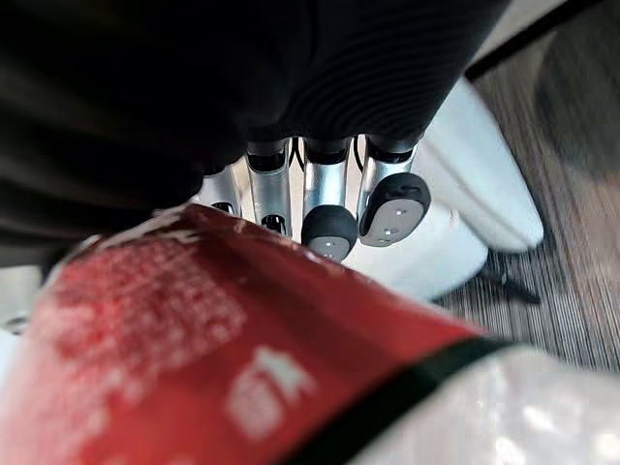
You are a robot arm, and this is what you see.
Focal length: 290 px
> Camera distance of the red label seen at (195,339)?
A) 49 mm
B) 32 mm
A
> Please tell me the depth of the point at (473,232) as seen from the camera.
A) 253 mm
B) 371 mm
B
> Checking: how far is the point at (260,94) from the red label seen at (195,339)?
A) 71 mm
B) 41 mm
B
> how far is it the point at (370,149) to the point at (473,232)
A) 343 mm
B) 751 mm
A
> Is the point at (322,158) nearer to the camera than the point at (260,94), or the other way round?
A) the point at (260,94)
B) the point at (322,158)
A
> The point at (370,149) or the point at (473,304), which one's closer?
A) the point at (473,304)
B) the point at (370,149)
B
